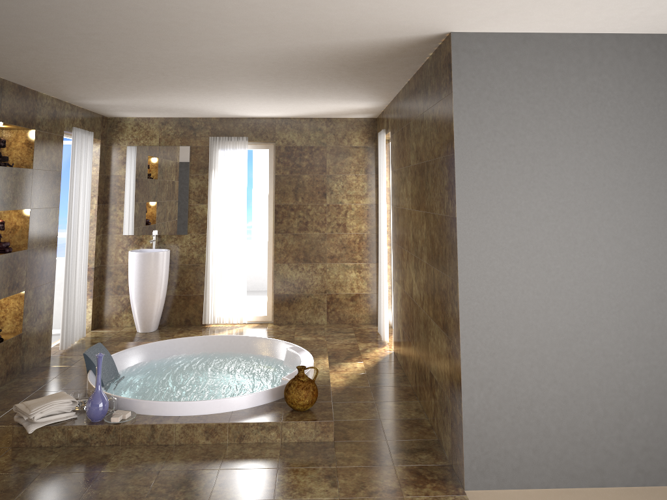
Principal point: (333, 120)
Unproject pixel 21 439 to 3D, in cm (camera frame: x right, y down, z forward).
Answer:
(-194, 199, 350)

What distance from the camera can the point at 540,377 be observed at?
10.1 feet

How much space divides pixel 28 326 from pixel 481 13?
4720 millimetres

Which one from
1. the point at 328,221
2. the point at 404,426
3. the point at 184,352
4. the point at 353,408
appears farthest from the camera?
the point at 328,221

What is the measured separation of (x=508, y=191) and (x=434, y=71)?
972 mm

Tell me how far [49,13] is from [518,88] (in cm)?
261

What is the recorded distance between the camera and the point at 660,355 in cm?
311

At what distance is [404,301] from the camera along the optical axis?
495cm

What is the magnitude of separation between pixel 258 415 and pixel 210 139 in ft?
12.5

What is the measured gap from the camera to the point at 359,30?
10.7 feet

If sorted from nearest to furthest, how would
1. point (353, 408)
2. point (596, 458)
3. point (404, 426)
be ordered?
point (596, 458), point (404, 426), point (353, 408)

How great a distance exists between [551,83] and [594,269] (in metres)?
1.07

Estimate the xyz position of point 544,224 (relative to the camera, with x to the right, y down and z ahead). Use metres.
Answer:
(1.19, 0.59, 3.17)

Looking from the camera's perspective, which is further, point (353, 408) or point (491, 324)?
point (353, 408)

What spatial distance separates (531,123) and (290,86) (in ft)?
7.62

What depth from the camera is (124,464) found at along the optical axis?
10.7ft

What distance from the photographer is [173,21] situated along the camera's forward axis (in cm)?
309

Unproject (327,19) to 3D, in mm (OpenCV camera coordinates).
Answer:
(-34, -550, 3051)

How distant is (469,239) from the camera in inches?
124

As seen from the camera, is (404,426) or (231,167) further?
(231,167)

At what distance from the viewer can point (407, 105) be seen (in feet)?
15.8

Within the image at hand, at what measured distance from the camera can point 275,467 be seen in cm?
324

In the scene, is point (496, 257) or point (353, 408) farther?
point (353, 408)
